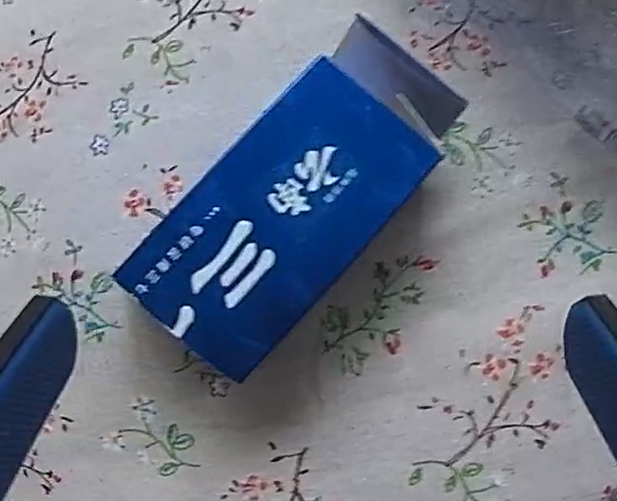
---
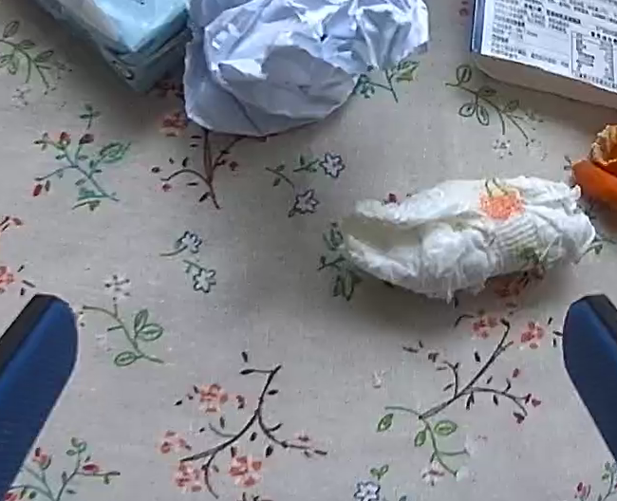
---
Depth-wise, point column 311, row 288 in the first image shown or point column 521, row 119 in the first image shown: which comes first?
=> point column 311, row 288 in the first image shown
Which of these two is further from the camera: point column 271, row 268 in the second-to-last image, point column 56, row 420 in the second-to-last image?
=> point column 56, row 420 in the second-to-last image
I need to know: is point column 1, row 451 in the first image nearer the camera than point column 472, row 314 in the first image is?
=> yep
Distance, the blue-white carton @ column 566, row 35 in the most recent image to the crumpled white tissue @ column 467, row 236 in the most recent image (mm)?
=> ~108 millimetres
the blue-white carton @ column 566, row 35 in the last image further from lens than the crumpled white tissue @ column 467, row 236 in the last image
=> yep
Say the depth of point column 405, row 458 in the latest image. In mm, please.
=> ~199 millimetres
